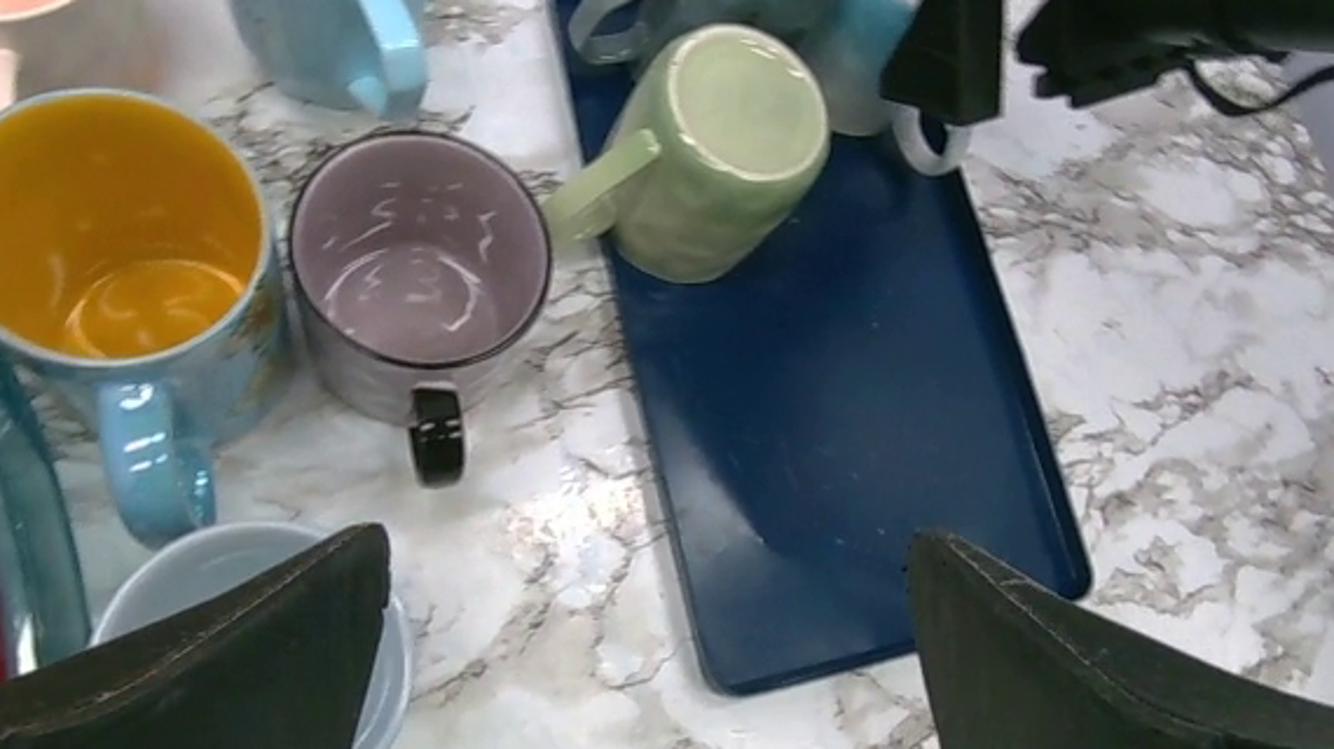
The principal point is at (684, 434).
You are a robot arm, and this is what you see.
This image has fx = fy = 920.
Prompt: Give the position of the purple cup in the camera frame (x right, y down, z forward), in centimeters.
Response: (-10.7, -7.6, 37.2)

